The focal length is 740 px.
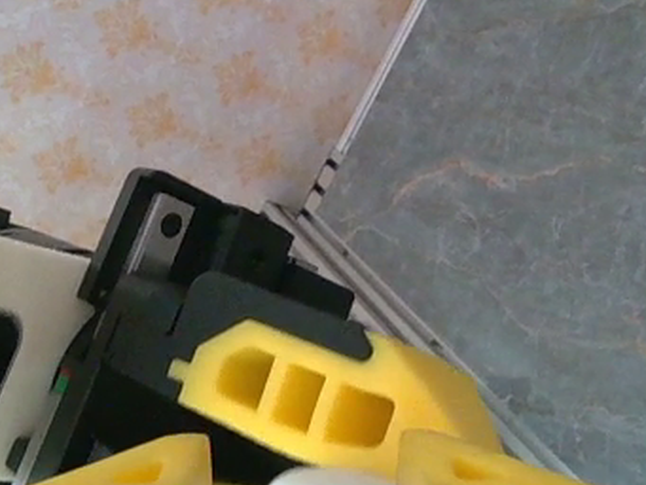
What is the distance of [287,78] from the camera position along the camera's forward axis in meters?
0.75

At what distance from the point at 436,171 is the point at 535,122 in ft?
0.32

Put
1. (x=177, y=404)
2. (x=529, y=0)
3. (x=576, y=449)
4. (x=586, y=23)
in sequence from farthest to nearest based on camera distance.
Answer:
(x=529, y=0), (x=586, y=23), (x=576, y=449), (x=177, y=404)

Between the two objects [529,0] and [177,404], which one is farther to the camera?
[529,0]

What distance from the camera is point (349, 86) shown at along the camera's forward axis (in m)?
0.79

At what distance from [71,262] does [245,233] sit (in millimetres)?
41

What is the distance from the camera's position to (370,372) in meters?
0.13

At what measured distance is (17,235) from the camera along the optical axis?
0.542ft

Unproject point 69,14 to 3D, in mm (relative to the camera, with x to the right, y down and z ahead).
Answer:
(-221, -199, 625)

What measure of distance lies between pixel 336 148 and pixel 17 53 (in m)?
0.32

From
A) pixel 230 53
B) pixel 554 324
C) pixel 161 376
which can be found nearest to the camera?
pixel 161 376

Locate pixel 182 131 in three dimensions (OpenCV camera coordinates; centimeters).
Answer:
(-13.9, -11.1, 72.7)

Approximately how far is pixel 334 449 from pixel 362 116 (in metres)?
0.61

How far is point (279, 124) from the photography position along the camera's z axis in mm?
771

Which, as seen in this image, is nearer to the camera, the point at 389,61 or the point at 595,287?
the point at 595,287

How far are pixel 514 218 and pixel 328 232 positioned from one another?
218 millimetres

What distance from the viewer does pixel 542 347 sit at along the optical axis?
1.618 ft

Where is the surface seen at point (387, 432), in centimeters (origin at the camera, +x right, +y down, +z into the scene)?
(1.1, 3.2, 12.8)

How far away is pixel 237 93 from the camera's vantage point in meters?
0.73

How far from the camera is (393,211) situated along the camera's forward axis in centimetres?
64.2

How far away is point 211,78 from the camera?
714 mm

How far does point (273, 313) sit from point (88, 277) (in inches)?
2.15

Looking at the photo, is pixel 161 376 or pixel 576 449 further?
pixel 576 449
